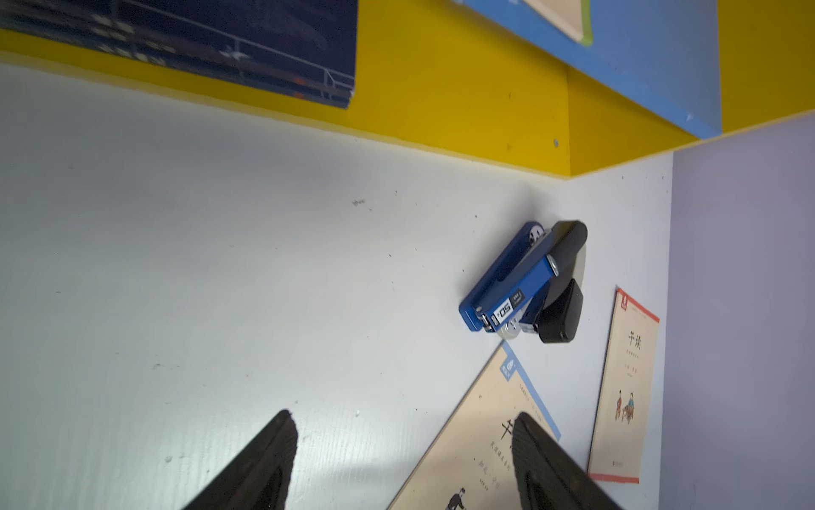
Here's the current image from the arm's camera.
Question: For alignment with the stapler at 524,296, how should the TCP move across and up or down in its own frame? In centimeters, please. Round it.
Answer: It's 12 cm right and 6 cm down.

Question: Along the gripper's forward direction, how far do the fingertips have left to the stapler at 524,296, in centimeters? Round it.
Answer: Looks like 17 cm.

